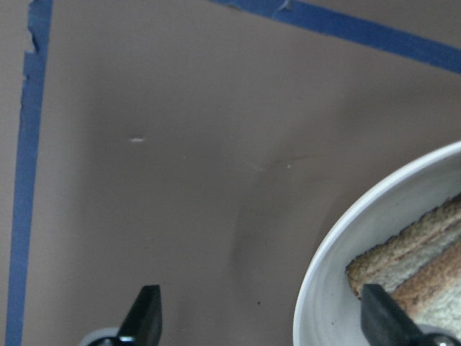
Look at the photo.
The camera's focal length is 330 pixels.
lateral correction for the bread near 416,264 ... right
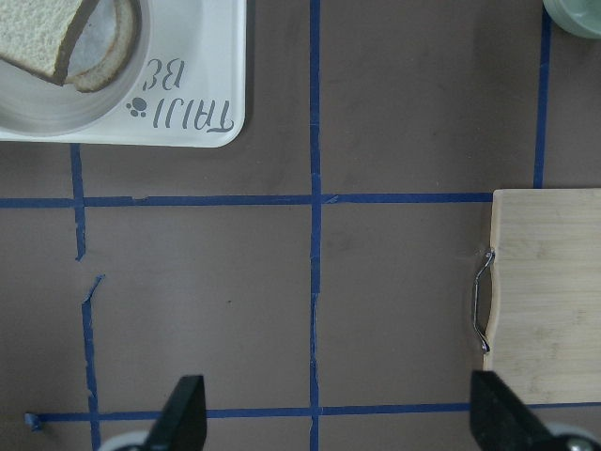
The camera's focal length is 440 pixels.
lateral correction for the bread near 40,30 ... left
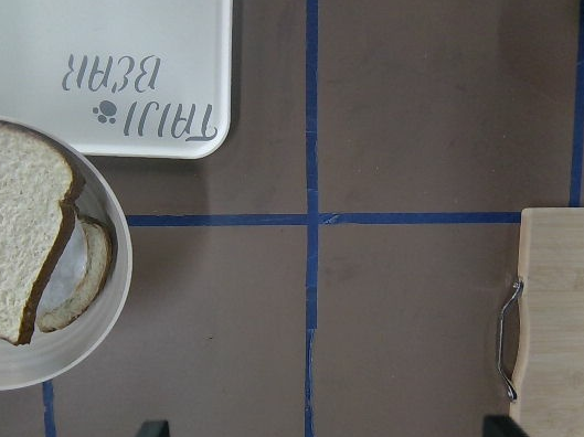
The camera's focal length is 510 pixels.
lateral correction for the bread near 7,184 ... left
